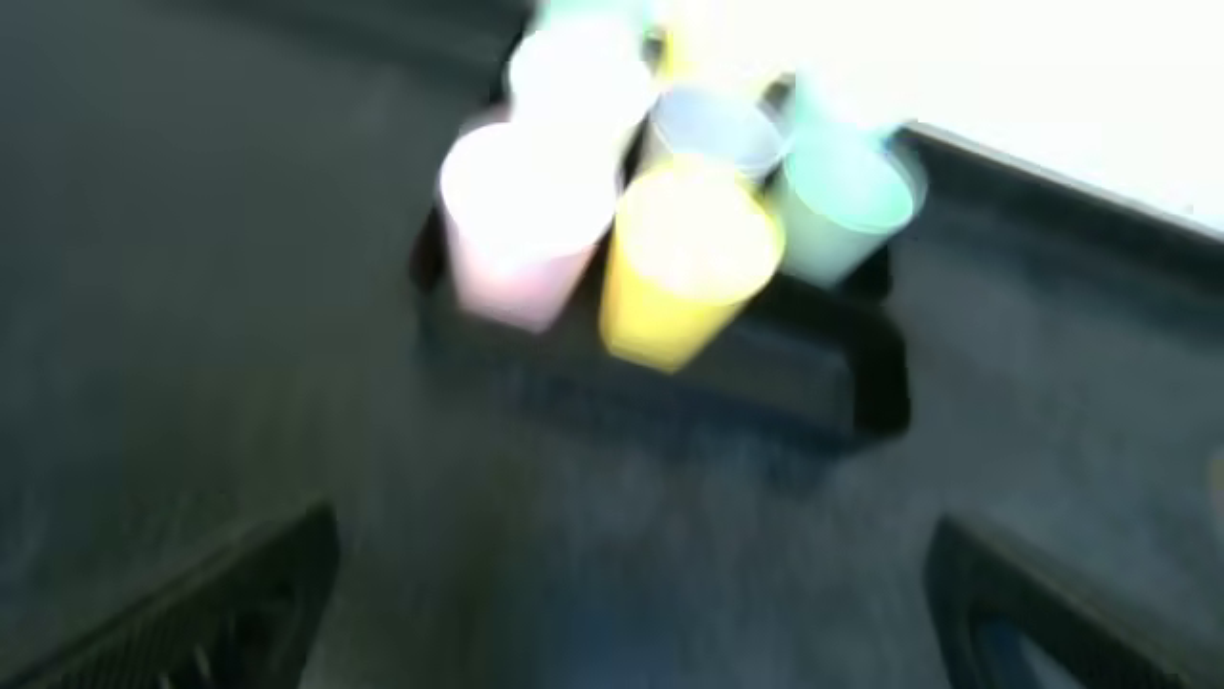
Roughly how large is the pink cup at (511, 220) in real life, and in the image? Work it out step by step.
Physical span ≈ 8.3 cm
Opposite edges: (465, 307), (547, 154)
Apparent span = √((547 - 465)² + (307 - 154)²) = 174 px
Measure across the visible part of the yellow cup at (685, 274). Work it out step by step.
Physical span ≈ 7.5 cm
Opposite edges: (617, 206), (730, 319)
Apparent span = √((730 - 617)² + (319 - 206)²) = 160 px
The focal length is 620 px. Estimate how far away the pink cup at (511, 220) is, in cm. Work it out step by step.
Distance from the camera = focal length · physical span / apparent span = 620 · 8.3 / 174 = 29.6 cm
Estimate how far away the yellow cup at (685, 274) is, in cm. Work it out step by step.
Distance from the camera = focal length · physical span / apparent span = 620 · 7.5 / 160 = 29.1 cm
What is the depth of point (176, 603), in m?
0.07
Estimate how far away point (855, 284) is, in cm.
37.2
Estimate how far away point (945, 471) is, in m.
0.35
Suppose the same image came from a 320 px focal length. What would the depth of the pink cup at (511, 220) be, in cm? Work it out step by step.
Distance from the camera = focal length · physical span / apparent span = 320 · 8.3 / 174 = 15.3 cm
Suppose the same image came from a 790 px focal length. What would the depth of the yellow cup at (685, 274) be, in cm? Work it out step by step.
Distance from the camera = focal length · physical span / apparent span = 790 · 7.5 / 160 = 37.0 cm
